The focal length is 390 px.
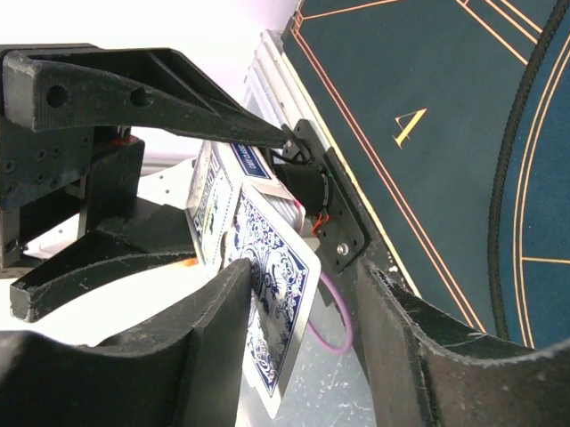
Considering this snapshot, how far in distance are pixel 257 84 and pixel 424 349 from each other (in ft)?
2.02

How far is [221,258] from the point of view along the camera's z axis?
17.4 centimetres

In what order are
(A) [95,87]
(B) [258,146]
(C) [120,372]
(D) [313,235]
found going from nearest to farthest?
(C) [120,372] → (A) [95,87] → (B) [258,146] → (D) [313,235]

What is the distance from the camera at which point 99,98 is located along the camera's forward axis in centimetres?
14.7

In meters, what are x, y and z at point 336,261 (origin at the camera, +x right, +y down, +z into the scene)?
(0.060, 0.056, 0.447)

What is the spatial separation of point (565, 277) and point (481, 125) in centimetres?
12.5

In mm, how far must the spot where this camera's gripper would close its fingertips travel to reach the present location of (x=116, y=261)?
103

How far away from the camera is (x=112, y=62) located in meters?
0.17

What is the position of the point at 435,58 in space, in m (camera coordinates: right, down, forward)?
(0.131, -0.135, 0.329)

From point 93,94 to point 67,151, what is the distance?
0.04 meters

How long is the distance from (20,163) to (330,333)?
38.8 centimetres

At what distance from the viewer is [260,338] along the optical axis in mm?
139

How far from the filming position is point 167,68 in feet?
0.63

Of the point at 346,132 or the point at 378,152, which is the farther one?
the point at 346,132

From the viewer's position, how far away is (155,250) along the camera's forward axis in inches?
8.22

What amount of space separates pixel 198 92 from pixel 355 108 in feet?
0.84

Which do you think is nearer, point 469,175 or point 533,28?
point 533,28

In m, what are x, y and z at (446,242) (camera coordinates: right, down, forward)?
(0.138, 0.025, 0.323)

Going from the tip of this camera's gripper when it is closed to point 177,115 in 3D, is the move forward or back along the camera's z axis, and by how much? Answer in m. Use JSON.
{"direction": "forward", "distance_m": 0.023}

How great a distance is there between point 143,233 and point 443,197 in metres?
0.24

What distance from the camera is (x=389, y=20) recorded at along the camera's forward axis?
1.238 feet

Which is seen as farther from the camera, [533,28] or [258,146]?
[533,28]

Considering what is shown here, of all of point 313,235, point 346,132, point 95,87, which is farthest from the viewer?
point 313,235

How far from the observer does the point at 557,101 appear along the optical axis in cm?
24.1

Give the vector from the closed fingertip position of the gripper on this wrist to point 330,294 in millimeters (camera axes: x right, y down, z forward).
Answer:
(48, 69, 313)

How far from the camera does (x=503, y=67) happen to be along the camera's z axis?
27.5 centimetres

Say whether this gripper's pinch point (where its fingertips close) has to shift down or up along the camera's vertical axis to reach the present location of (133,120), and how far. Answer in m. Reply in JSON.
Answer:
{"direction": "up", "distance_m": 0.066}
